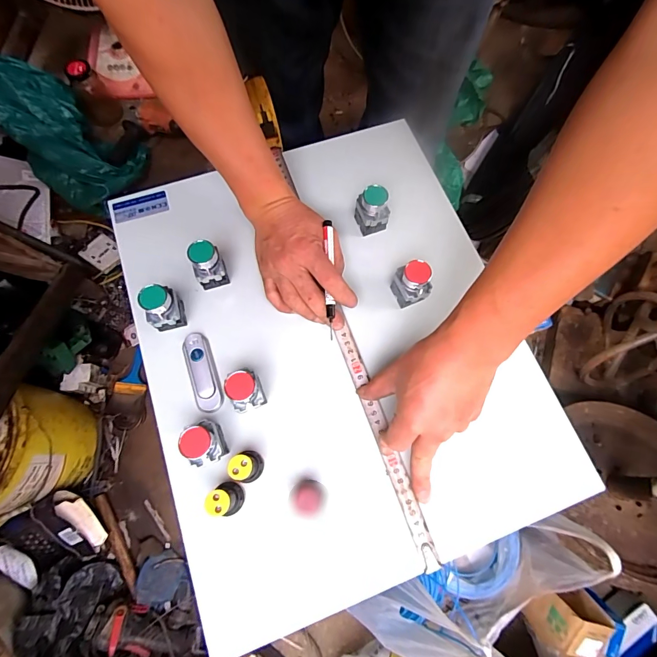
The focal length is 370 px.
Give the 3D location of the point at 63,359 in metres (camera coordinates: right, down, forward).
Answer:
(-0.589, 0.068, 0.836)

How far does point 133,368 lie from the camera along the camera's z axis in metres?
0.947

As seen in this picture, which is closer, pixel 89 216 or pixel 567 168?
pixel 567 168

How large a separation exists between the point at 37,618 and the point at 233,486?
28.27 inches

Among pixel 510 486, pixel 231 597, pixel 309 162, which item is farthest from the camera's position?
pixel 309 162

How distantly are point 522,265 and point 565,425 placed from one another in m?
0.234

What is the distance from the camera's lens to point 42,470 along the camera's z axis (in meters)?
0.716

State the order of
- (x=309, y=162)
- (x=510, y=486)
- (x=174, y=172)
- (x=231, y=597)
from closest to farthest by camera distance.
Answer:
(x=231, y=597) < (x=510, y=486) < (x=309, y=162) < (x=174, y=172)

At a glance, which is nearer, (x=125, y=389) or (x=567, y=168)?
(x=567, y=168)

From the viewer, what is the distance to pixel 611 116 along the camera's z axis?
0.201 metres

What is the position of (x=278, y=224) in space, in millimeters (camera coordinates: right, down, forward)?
(-53, -110, 394)

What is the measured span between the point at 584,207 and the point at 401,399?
187mm

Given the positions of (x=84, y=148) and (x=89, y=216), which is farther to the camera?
(x=89, y=216)

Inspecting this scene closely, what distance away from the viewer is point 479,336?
28.7cm

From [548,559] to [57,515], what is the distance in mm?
942

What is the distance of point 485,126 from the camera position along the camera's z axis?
1.119 m

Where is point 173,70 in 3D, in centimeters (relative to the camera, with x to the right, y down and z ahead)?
(-12.7, -21.2, 31.0)

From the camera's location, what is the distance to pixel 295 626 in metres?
0.326

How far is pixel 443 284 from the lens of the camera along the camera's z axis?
0.438 meters

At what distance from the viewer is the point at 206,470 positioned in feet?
1.187

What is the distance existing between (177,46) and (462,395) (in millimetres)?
363

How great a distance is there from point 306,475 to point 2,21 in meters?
1.504

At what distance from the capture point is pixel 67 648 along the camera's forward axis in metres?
0.709
